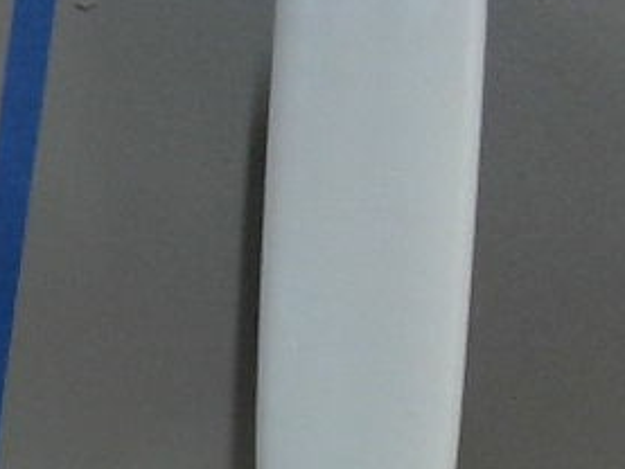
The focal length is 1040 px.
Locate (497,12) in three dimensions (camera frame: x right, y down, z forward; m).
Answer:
(0.043, -0.051, 0.248)

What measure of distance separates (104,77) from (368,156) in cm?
7.8

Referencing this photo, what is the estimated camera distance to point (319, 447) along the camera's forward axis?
0.203 metres

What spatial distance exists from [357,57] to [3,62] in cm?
9.3

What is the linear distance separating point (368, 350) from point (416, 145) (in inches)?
1.62

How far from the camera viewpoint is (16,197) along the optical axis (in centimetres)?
25.0

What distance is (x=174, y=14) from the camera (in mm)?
251

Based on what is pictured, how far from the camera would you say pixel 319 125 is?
207 millimetres

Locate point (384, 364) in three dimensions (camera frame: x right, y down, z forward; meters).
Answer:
(0.014, 0.025, 0.204)

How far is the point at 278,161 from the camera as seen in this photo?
21.0 centimetres

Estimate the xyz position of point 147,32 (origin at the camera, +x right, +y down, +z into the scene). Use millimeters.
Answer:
(-39, -47, 250)

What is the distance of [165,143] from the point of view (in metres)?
0.249

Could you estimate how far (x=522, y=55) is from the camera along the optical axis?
9.75 inches

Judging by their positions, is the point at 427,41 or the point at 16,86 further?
the point at 16,86

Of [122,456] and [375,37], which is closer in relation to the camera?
[375,37]

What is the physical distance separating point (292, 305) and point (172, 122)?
0.066 m

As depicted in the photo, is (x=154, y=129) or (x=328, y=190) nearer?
(x=328, y=190)

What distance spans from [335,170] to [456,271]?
0.032m

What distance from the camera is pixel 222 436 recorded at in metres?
0.245

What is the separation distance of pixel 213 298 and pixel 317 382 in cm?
5.1

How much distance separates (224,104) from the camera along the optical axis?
249mm
